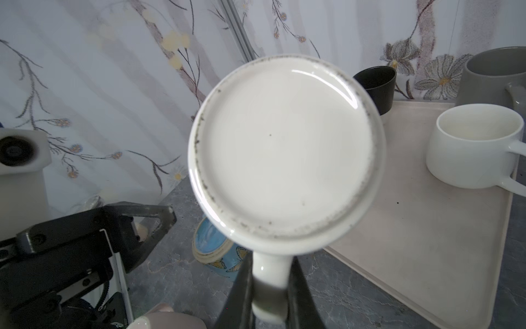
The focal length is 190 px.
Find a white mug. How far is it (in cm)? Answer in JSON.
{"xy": [475, 146], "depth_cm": 23.7}
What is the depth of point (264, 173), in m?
0.070
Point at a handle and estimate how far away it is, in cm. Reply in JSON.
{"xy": [271, 266], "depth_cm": 6.9}
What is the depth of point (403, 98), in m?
0.500
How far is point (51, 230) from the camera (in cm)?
14.7
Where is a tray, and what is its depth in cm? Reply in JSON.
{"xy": [424, 246], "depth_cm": 25.8}
